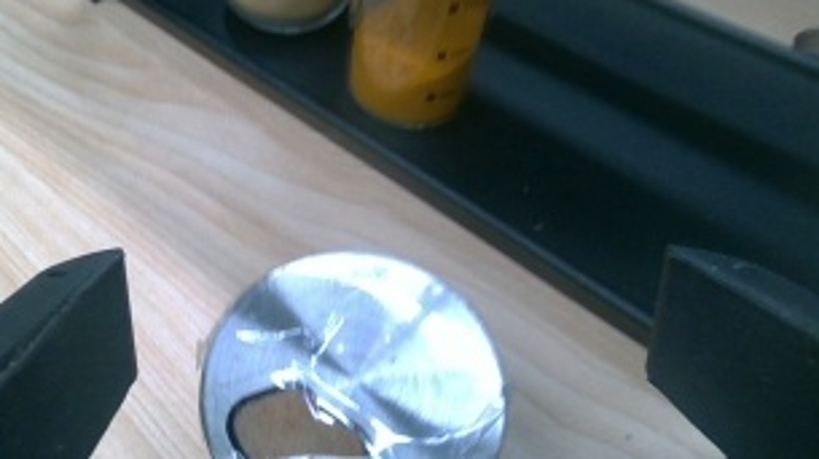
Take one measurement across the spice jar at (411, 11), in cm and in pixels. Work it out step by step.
True size ~ 5.1 cm
Endpoints: (353, 5), (483, 20)
Size in pixels = sqrt((483 - 353)**2 + (20 - 5)**2) = 131 px
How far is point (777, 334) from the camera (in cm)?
7.1
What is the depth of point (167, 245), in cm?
23.5
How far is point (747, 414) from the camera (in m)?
0.076
